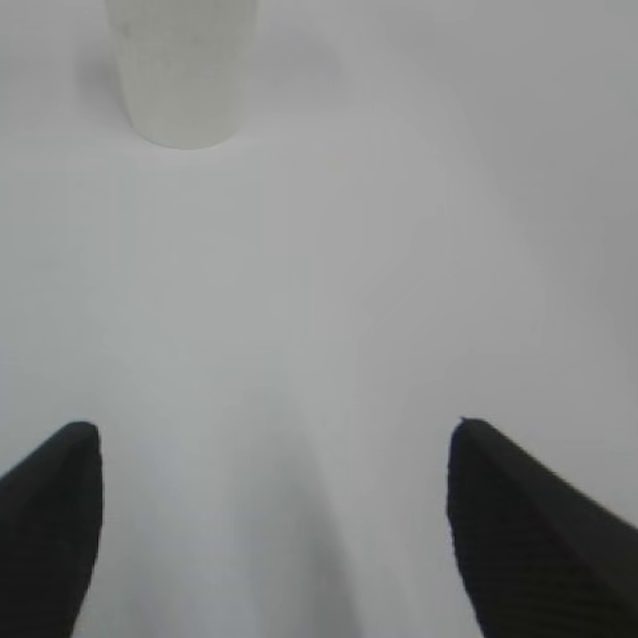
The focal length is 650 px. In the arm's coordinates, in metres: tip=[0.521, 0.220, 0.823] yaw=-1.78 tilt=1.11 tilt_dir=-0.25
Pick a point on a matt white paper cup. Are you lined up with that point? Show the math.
Matt white paper cup: at (182, 49)
Where the gripper would land, going straight down: (254, 589)
Error right in the picture ≈ -0.034 m
Error up in the picture ≈ 0.181 m
Picture right, in the arm's axes = (cos(yaw), sin(yaw)) = (cos(-1.78), sin(-1.78)) = (-0.208, -0.978)
Picture up, in the arm's axes = (-sin(yaw), cos(yaw)) = (0.978, -0.208)
Move = error right × picture right + error up × picture up = -0.034 × (-0.208, -0.978) + 0.181 × (0.978, -0.208) = (0.184, -0.004) m
New position = tip + move = (0.521, 0.220) + (0.184, -0.004) = (0.705, 0.216) m
Distance to move = √(0.184² + (-0.004)²) = 0.184 m
Lined up (within 0.02 m)? 0.184 ≥ 0.02, so no
